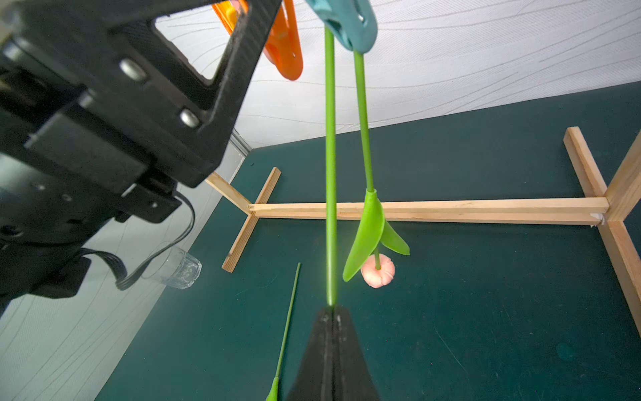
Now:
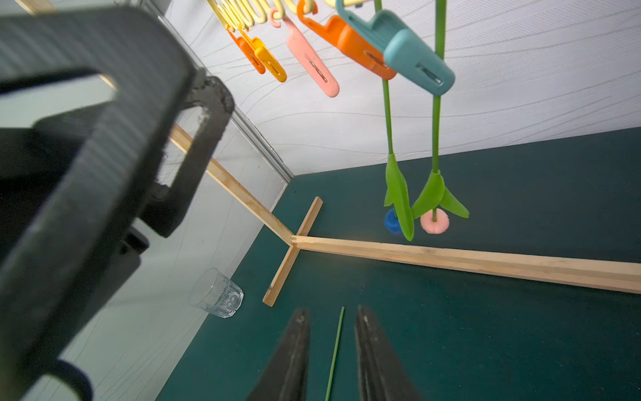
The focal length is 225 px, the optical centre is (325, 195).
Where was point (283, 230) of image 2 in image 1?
[241, 200]
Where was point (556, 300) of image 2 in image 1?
[466, 236]
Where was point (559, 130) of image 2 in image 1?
[481, 101]
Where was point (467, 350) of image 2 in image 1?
[399, 282]
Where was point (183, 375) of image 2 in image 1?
[140, 347]
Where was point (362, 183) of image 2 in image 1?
[319, 153]
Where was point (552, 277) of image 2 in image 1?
[464, 218]
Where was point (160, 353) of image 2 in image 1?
[112, 331]
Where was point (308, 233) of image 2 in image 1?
[267, 201]
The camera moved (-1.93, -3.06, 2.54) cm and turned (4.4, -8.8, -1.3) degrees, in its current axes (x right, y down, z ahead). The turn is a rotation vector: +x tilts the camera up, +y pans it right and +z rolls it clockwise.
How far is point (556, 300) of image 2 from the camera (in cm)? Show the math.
In image 1: (466, 236)
Lens distortion: small, but non-square pixels can throw off triangulation
Estimated depth ≈ 26.2 cm
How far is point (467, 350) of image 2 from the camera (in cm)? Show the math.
In image 1: (399, 282)
Lens distortion: small, but non-square pixels can throw off triangulation
Estimated depth ≈ 27.5 cm
